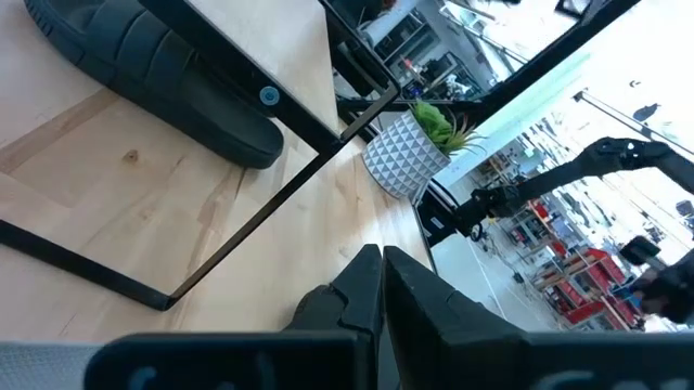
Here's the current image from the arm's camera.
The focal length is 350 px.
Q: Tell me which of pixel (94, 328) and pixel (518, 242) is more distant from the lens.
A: Pixel (518, 242).
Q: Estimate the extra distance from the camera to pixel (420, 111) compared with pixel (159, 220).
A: 15.4 inches.
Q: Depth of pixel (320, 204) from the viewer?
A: 16.5 inches.
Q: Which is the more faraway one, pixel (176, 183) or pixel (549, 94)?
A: Pixel (549, 94).
